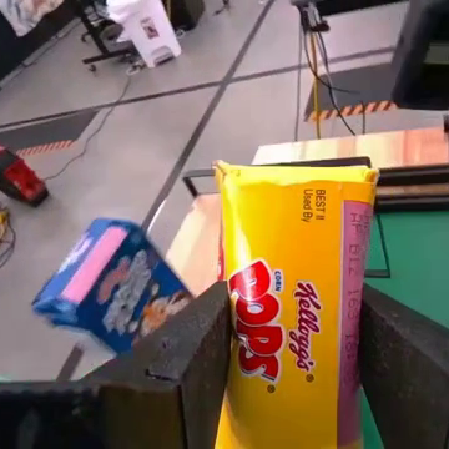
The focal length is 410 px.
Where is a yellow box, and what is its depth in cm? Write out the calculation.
Pixel: (289, 312)
Edge pixels: (230, 305), (359, 305)
Apparent size = 359 - 230 = 129 px
True size: about 2.9 cm
Distance = focal length * true size / apparent size = 410 * 2.9 / 129 = 9.2 cm
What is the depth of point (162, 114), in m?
2.916
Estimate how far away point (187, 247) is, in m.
0.420
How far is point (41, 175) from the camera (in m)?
2.917
